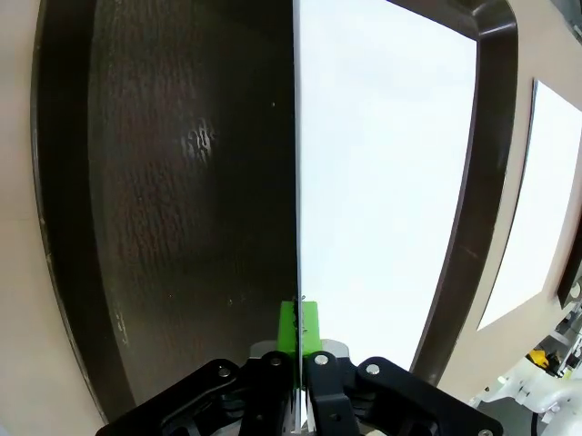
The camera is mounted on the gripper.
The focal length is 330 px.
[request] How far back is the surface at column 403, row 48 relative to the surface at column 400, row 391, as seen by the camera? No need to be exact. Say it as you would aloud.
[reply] Three inches.
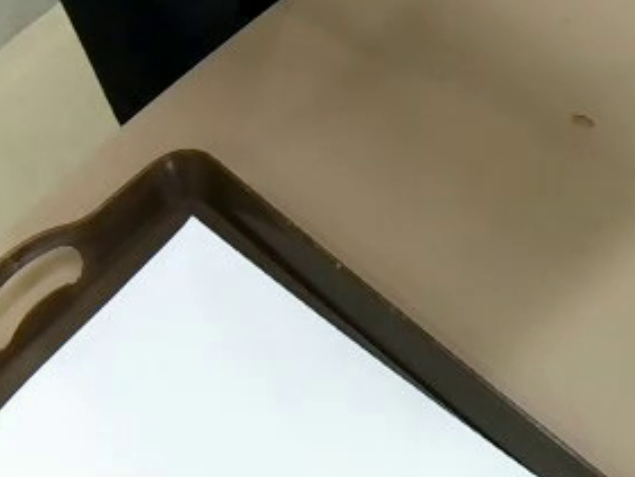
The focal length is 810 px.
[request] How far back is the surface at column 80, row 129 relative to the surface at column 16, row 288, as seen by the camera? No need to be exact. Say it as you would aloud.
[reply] Forty-three inches.
